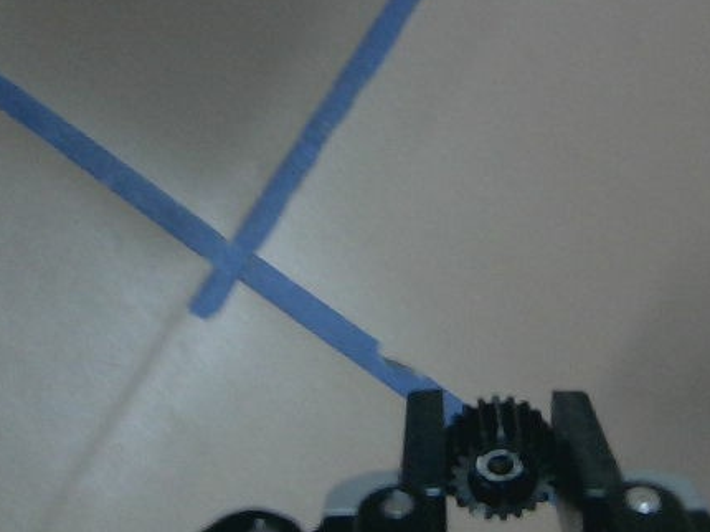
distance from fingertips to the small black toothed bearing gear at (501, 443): 1.4 cm
